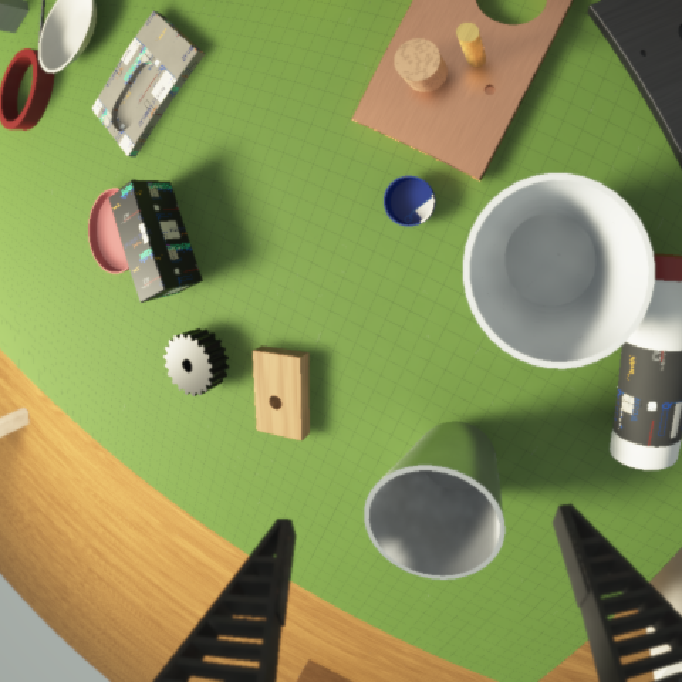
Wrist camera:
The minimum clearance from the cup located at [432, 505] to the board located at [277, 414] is 8.3 cm.
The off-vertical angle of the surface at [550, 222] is 89°.
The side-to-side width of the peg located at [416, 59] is 2.7 cm.
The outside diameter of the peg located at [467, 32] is 1.2 cm.
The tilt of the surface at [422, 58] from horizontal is 0°.
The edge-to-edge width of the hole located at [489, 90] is 0.7 cm.
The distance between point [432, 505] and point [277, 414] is 13.1 cm.
